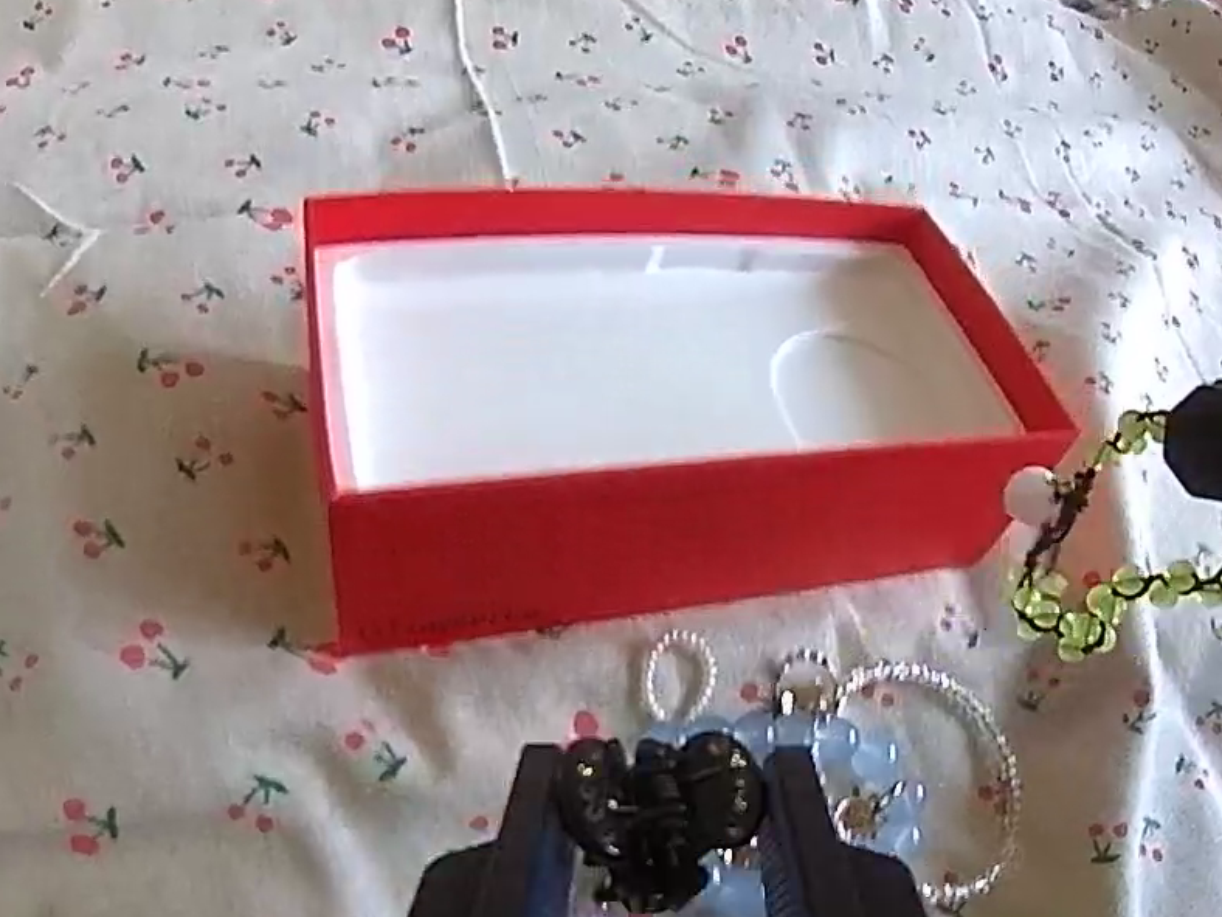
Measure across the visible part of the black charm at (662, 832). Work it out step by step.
Actual size ≈ 2.1 cm
Opposite edges: (657, 742), (668, 909)
Size in pixels = √((668 − 657)² + (909 − 742)²) = 167 px
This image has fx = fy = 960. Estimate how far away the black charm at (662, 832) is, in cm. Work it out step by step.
Depth = focal length × actual size / size in pixels = 960 × 2.1 / 167 = 12.1 cm
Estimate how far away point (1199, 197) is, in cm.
45.5
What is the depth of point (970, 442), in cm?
21.1
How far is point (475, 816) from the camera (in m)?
0.19
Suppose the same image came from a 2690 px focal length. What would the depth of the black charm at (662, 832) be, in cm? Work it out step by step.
Depth = focal length × actual size / size in pixels = 2690 × 2.1 / 167 = 33.8 cm
